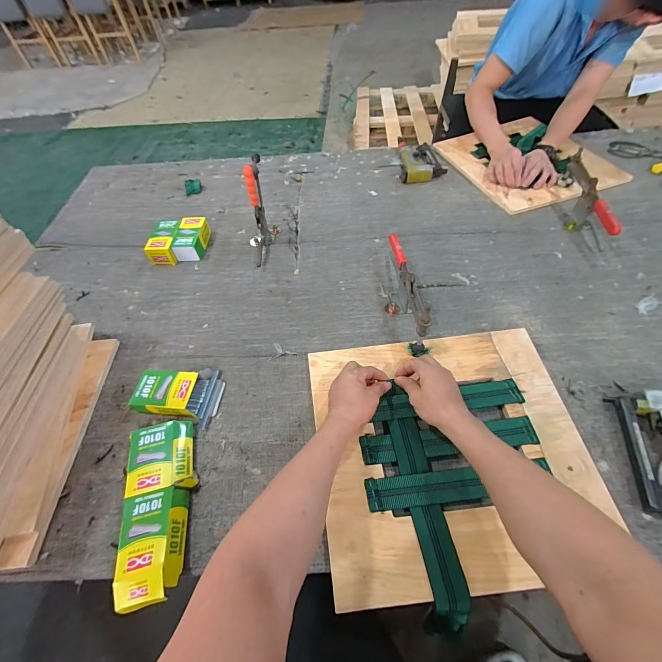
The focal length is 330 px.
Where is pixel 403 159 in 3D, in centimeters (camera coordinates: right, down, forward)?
(23.8, -56.2, 107.6)

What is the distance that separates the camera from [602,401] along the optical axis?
1.916 feet

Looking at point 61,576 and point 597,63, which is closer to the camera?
point 61,576

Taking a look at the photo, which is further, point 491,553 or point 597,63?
point 597,63

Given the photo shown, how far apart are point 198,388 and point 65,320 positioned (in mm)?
272

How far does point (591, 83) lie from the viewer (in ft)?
3.259

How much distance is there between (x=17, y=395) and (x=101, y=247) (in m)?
0.544

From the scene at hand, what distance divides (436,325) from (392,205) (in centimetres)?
44.3

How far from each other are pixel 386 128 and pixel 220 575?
2424mm

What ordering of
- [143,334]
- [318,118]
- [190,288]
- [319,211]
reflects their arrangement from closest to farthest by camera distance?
[143,334] → [190,288] → [319,211] → [318,118]

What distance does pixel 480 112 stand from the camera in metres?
1.073

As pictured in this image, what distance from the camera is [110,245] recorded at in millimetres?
917

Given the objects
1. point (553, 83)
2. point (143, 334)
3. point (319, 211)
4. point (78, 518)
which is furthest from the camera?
point (553, 83)

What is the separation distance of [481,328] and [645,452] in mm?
313

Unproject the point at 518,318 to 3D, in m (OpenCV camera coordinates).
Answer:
(0.398, -0.027, 0.699)

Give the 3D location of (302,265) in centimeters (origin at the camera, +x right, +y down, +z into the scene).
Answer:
(-7.3, -16.4, 83.2)

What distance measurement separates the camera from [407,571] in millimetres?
449

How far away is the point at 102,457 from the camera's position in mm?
577

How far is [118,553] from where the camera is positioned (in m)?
0.466

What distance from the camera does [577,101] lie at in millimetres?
1012

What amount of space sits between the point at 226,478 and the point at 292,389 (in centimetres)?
18.8

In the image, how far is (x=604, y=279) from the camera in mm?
755

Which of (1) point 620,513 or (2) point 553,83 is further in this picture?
(2) point 553,83
